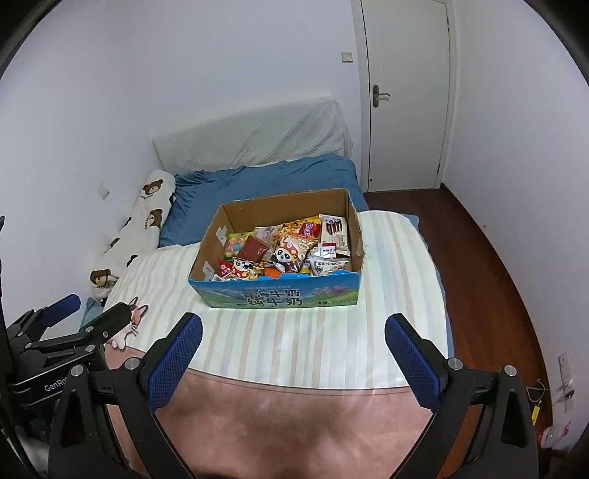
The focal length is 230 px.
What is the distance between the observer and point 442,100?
1272 millimetres

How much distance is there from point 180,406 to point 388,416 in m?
0.388

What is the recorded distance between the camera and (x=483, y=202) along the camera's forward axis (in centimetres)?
131.8

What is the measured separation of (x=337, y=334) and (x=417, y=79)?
6.153 feet

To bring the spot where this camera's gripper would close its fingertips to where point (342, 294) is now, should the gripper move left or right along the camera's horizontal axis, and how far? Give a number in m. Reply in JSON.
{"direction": "right", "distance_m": 0.088}

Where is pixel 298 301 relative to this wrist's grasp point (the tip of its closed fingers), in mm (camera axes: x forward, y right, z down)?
(292, 11, 62)

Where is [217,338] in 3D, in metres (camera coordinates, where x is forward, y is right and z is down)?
(0.422, -0.153, 0.182)

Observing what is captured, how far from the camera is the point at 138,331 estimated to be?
432 millimetres

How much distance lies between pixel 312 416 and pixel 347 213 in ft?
1.426

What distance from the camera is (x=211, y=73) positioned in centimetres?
117.4

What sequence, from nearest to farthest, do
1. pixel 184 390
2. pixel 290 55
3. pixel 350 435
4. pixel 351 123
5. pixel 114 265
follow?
pixel 350 435
pixel 184 390
pixel 114 265
pixel 290 55
pixel 351 123

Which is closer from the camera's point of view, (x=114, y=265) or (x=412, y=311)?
(x=412, y=311)

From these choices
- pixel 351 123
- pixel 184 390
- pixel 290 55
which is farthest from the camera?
pixel 351 123

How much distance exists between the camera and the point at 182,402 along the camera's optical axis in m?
0.340

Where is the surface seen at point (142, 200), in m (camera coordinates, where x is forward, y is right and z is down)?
(1.278, -1.022, -0.335)

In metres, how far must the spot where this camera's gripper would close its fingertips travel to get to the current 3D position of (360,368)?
0.290

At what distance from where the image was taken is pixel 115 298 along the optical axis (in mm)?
517

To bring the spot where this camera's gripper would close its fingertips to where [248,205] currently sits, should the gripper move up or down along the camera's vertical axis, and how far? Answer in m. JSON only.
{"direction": "up", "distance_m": 0.148}

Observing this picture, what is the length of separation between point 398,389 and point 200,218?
128.9 centimetres

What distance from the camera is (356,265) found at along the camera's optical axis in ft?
1.350

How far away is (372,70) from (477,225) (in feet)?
4.908

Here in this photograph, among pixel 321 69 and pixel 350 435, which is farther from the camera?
pixel 321 69

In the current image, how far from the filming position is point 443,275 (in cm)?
127.7

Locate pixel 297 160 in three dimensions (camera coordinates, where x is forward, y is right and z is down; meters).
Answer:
(1.566, 0.037, -0.642)

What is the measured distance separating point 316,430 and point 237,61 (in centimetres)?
185.4

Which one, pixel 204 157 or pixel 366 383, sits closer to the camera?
pixel 366 383

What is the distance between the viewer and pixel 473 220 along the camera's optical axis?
1500 mm
